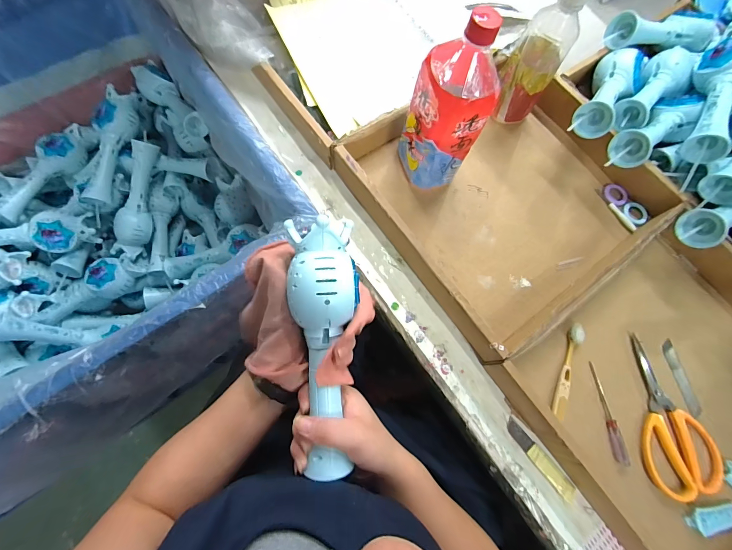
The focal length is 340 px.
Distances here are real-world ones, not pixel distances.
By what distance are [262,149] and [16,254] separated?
532mm

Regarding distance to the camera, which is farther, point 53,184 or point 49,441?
point 53,184

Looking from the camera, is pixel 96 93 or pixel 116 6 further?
pixel 96 93

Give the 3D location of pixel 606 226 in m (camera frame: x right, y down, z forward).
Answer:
(0.368, -0.074, 0.519)

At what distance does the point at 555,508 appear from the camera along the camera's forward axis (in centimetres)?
39.7

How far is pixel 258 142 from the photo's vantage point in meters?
0.48

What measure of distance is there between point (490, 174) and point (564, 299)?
0.22m

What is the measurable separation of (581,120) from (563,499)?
489mm

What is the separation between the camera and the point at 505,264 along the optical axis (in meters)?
0.48

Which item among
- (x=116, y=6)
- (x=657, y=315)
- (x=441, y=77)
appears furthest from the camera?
(x=116, y=6)

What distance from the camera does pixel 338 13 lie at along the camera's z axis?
1.696 feet

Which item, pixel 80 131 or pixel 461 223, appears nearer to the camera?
pixel 461 223

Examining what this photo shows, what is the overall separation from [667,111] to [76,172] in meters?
1.08

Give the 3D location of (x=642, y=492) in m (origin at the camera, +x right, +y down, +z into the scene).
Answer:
(0.327, 0.257, 0.401)

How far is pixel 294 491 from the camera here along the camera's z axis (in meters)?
0.28

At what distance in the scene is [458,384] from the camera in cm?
43.1

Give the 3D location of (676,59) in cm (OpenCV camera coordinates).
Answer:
(48.6, -33.7, 53.1)

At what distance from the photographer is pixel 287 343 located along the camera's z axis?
0.32m

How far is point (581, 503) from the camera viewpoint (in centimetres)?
40.1

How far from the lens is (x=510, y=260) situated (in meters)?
0.48

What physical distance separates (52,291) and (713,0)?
4.546 ft

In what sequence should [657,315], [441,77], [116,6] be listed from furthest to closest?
[116,6]
[657,315]
[441,77]

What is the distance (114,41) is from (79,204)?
0.32 meters
